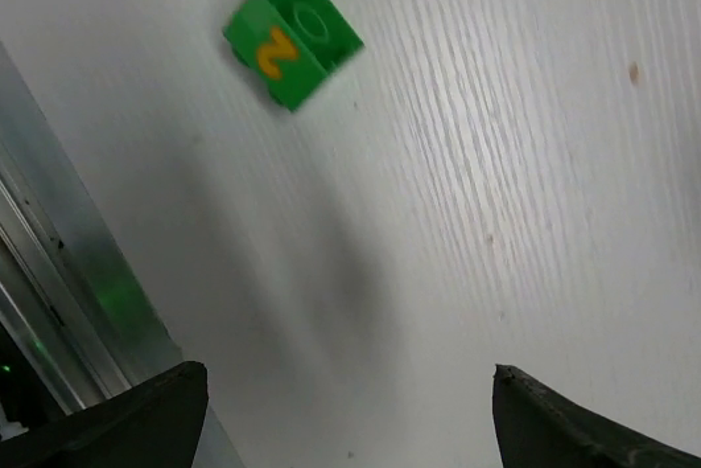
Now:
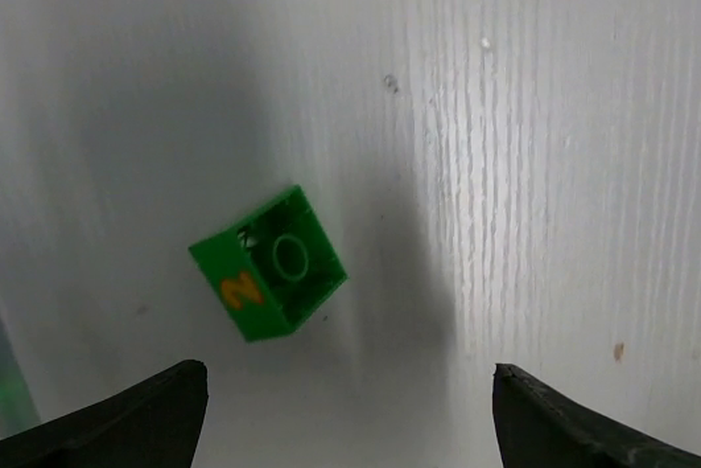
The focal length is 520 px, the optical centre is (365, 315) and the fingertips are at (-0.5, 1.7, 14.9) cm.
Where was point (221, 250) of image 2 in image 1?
[249, 13]
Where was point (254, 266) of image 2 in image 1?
[281, 17]
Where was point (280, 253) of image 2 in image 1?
[301, 17]
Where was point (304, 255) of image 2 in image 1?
[323, 25]
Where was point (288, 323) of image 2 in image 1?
[323, 70]
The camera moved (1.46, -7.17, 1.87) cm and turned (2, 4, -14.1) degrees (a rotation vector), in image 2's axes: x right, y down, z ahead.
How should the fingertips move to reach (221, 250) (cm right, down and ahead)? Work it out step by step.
Same point in image 1: (249, 13)
Lens distortion: small
With the camera's turn undone = (249, 13) rotated by (-2, -4, 14.1) degrees = (288, 10)
Shift in y = 10 - 250 = -240 px
Pixels from centre = 10 - 315 = -305 px
Depth = (focal length × move down - pixels from centre × move ahead) / shift = (520 × (-7.17) - (-305) × 1.87) / (-240) = (-3728.4 - (-570.35)) / (-240) = -3158.05 / (-240) = 13.2 cm
Right of the camera = (x - centre x) × depth / focal length = (221 - 365) × 13.2 / 520 = -3.7 cm
Down from the camera = (y - centre y) × depth / focal length = (250 - 315) × 13.2 / 520 = -1.6 cm
From the fingertips = (right, down, depth) - fingertips = (-3.7, -1.6, 13.2) - (-0.5, 1.7, 14.9) = (-3.2, -3.3, -1.7) cm
If I closed now, would that point be between the fingertips? no
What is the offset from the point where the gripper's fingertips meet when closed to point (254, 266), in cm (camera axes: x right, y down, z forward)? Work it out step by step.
Same point in image 1: (281, 17)
Lens distortion: small
With the camera's turn undone = (281, 17) rotated by (-2, -4, 14.1) degrees = (318, 22)
Shift in y = 22 - 266 = -244 px
Pixels from centre = 22 - 315 = -293 px
Depth = (focal length × move down - pixels from centre × move ahead) / shift = (520 × (-7.17) - (-293) × 1.87) / (-244) = (-3728.4 - (-547.91)) / (-244) = -3180.49 / (-244) = 13.0 cm
Right of the camera = (x - centre x) × depth / focal length = (254 - 365) × 13.0 / 520 = -2.8 cm
Down from the camera = (y - centre y) × depth / focal length = (266 - 315) × 13.0 / 520 = -1.2 cm
From the fingertips = (right, down, depth) - fingertips = (-2.8, -1.2, 13.0) - (-0.5, 1.7, 14.9) = (-2.3, -2.9, -1.9) cm
If I closed now, would that point be between the fingertips? no
